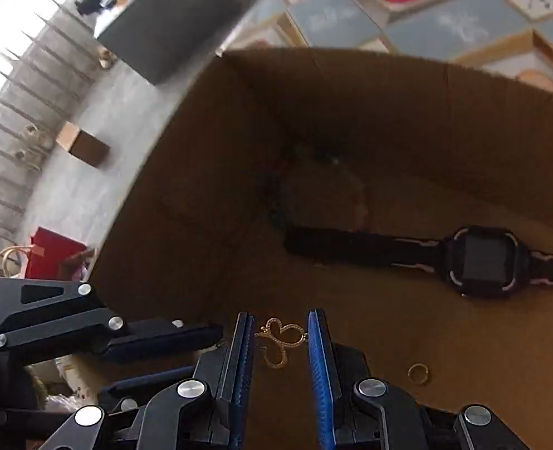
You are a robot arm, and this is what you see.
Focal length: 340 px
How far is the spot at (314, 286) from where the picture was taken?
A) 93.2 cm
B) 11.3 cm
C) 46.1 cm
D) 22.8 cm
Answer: D
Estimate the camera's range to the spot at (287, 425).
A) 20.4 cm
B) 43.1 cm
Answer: A
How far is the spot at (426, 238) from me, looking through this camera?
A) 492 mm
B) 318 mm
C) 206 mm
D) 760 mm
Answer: C
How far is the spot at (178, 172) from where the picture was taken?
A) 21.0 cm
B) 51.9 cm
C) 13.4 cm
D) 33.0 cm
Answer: A
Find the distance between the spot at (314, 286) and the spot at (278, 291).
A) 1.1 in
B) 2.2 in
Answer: A
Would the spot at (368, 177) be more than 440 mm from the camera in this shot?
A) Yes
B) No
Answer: B
